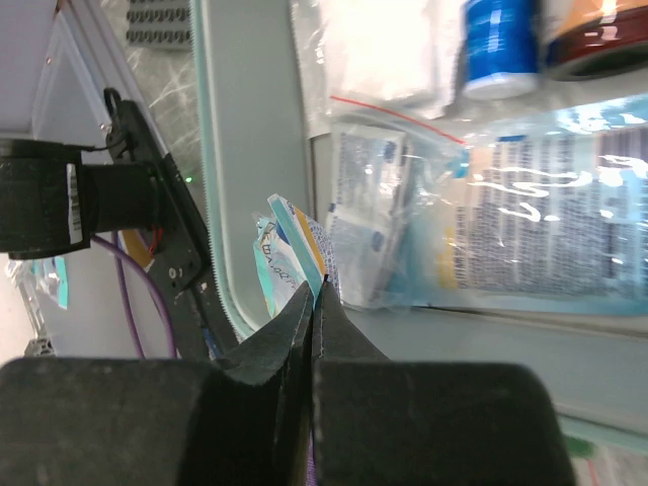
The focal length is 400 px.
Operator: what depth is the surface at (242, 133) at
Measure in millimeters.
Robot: Approximately 218 millimeters
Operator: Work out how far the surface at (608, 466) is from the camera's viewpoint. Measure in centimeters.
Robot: Approximately 18.7 centimeters
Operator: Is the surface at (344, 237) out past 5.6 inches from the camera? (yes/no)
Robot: Yes
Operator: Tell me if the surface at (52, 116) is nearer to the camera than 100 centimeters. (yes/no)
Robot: Yes
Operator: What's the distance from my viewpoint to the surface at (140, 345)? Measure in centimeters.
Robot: Approximately 46.0 centimeters
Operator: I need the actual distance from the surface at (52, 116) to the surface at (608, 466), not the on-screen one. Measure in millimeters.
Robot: Approximately 693 millimeters
